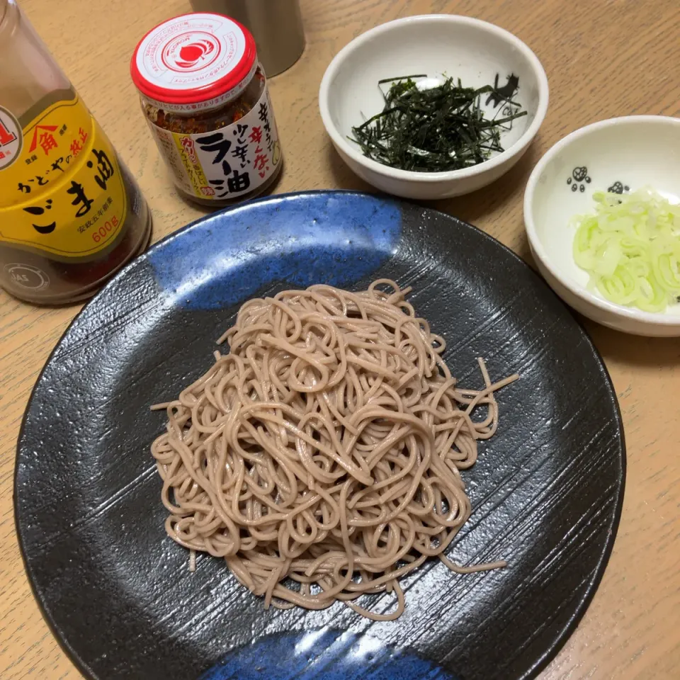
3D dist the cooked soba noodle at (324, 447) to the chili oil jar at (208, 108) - 6.6 in.
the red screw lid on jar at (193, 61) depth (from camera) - 16.2 in.
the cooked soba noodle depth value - 15.8 in.
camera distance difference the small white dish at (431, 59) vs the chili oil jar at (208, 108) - 3.7 in.
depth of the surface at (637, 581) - 15.5 in.
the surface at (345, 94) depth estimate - 19.2 in.
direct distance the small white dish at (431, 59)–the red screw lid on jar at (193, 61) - 6.1 in.
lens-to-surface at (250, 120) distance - 16.9 in.
